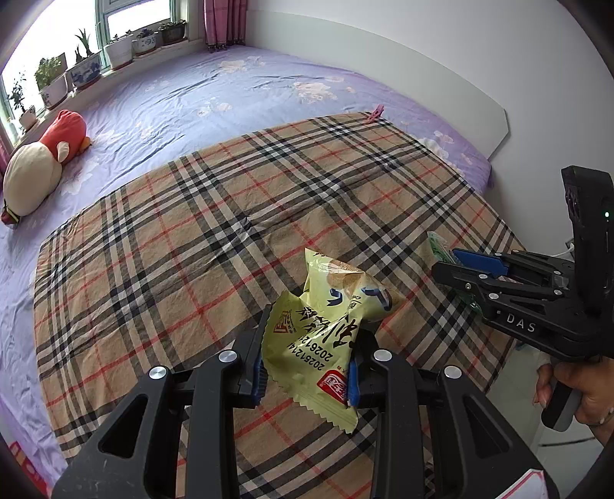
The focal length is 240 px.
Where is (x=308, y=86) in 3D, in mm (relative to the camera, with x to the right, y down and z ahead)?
(13, -770, 902)

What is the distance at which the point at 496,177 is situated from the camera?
0.846m

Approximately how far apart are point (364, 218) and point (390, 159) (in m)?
0.117

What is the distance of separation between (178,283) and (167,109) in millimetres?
973

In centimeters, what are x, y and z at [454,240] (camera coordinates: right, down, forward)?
(15.4, -1.2, 20.9)

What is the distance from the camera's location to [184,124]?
0.677 metres

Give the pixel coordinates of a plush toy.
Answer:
(42, 161)

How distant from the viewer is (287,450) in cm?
10.9

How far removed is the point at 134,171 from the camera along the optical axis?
21.39 inches

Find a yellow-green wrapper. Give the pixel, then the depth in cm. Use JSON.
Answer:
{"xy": [326, 326], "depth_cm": 8.5}

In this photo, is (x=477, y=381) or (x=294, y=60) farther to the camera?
(x=294, y=60)

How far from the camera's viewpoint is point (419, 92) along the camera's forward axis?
2.828 feet

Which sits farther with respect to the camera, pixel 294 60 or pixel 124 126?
pixel 294 60

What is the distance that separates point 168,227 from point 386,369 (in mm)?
204

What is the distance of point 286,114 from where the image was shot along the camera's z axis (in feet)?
2.454

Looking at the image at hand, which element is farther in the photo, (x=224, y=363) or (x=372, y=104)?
(x=372, y=104)

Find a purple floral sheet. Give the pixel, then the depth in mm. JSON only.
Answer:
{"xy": [230, 88], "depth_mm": 852}

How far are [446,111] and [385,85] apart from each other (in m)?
0.341

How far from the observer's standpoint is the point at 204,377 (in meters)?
0.065

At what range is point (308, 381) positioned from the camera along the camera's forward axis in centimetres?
8.0

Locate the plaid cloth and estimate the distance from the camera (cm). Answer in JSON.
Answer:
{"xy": [192, 249], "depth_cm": 17.9}
